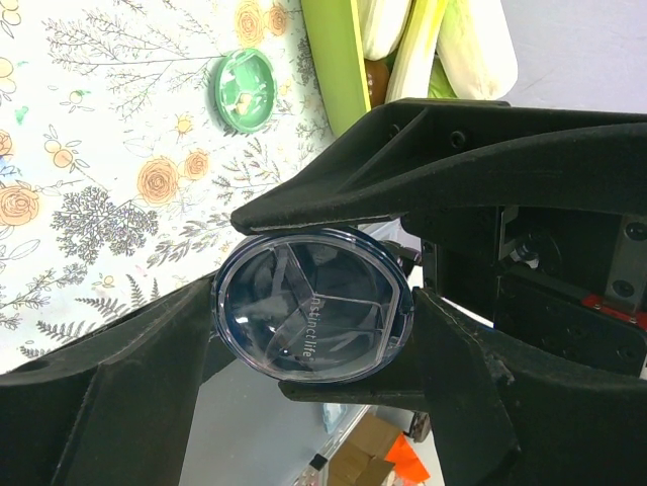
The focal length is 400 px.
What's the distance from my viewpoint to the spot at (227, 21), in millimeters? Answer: 348
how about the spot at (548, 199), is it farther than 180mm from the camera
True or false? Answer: false
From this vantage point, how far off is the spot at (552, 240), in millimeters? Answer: 142
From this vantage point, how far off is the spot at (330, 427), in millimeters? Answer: 789
